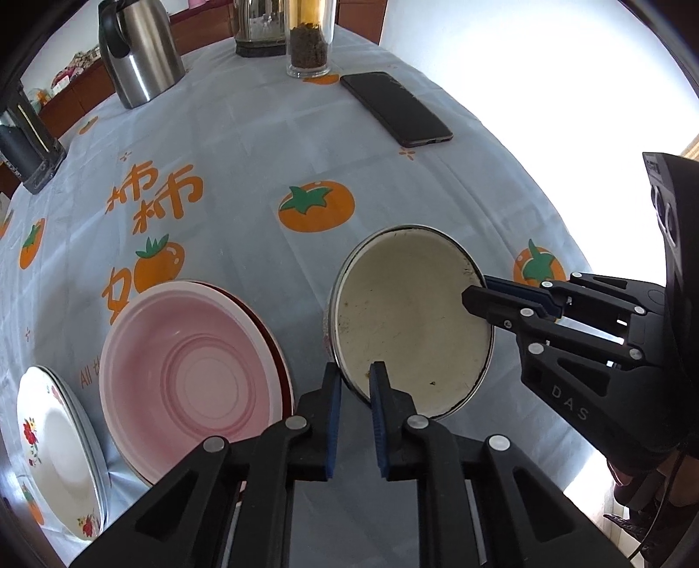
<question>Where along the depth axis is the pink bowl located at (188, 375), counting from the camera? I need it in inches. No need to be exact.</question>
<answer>6 inches.</answer>
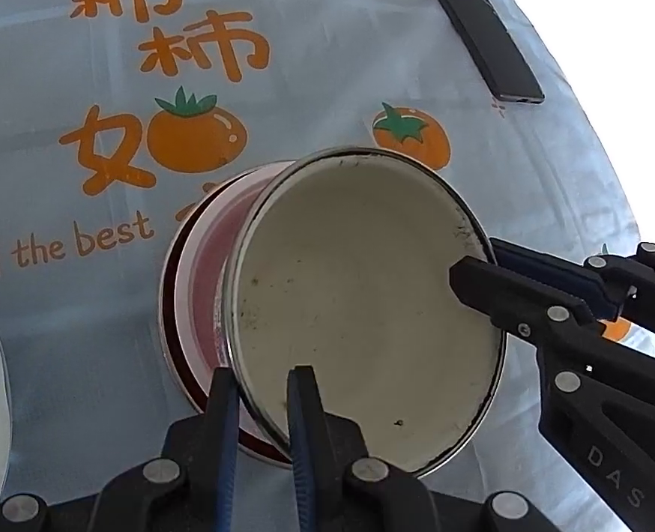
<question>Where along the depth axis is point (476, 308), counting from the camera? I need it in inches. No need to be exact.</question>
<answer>6 inches.</answer>
